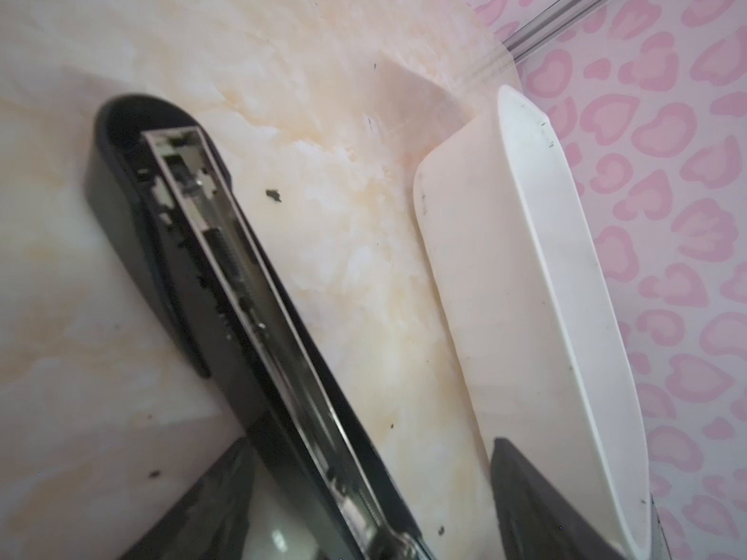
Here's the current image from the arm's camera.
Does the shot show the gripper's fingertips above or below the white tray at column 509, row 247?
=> In the shot, the gripper's fingertips are below the white tray at column 509, row 247.
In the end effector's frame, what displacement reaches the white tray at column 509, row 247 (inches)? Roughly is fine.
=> Right by 3 inches, up by 1 inch, forward by 3 inches.
